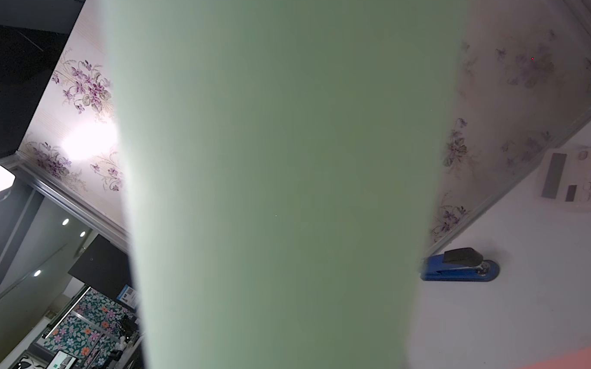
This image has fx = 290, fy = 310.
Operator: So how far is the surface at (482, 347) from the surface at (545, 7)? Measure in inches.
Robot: 24.6 inches
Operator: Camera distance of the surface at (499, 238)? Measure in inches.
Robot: 24.5 inches
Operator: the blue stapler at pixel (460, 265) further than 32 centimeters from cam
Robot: Yep
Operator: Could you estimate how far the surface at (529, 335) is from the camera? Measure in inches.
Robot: 19.1 inches
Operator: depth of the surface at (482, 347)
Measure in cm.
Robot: 52.3 centimeters
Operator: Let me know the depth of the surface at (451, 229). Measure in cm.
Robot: 80.0 centimeters
